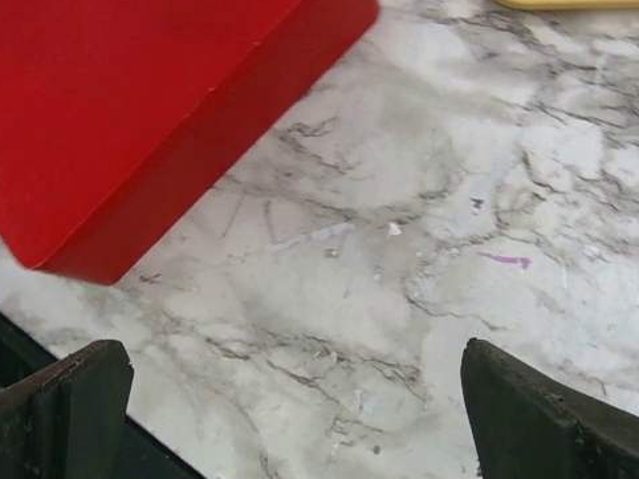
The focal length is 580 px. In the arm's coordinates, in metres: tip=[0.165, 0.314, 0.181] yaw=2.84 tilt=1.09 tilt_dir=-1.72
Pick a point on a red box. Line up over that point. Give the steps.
Red box: at (97, 74)
Where the gripper would land: (396, 373)
Offset right in the image ≈ -0.144 m
Offset up in the image ≈ 0.159 m
Image right, in the arm's axes = (cos(yaw), sin(yaw)) = (cos(2.84), sin(2.84)) = (-0.955, 0.297)
Image up, in the arm's axes = (-sin(yaw), cos(yaw)) = (-0.297, -0.955)
Move = offset right · image right + offset up · image up = -0.144 · (-0.955, 0.297) + 0.159 · (-0.297, -0.955) = (0.090, -0.195) m
Goal = tip + move = (0.165, 0.314) + (0.090, -0.195) = (0.255, 0.119) m
Length of the move = √(0.090² + (-0.195)²) = 0.215 m
Lined up before the move (within 0.02 m)? 0.215 ≥ 0.02, so no
